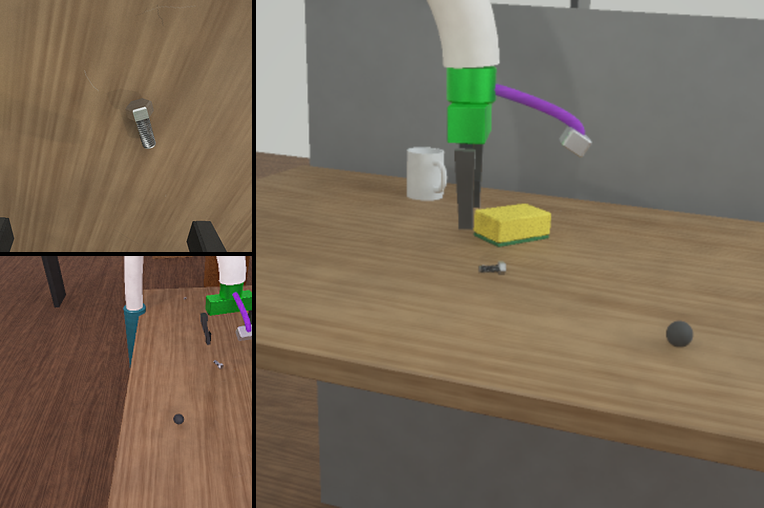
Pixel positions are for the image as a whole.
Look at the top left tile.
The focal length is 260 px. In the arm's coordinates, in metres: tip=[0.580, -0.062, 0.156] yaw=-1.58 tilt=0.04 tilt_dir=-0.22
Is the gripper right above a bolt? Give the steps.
Bolt: at (143, 123)
Where the gripper would land: (102, 157)
Error right in the image ≈ 0.027 m
Error up in the image ≈ 0.038 m
Image right, in the arm's axes = (cos(yaw), sin(yaw)) = (cos(-1.58), sin(-1.58)) = (-0.009, -1.000)
Image up, in the arm's axes = (-sin(yaw), cos(yaw)) = (1.000, -0.009)
Move = error right * image right + error up * image up = 0.027 * (-0.009, -1.000) + 0.038 * (1.000, -0.009) = (0.038, -0.027) m
Goal = tip + move = (0.580, -0.062) + (0.038, -0.027) = (0.618, -0.089) m
Length of the move = sqrt(0.038^2 + (-0.027)^2) = 0.047 m
Lined up (within 0.02 m)? 0.047 >= 0.02, so no
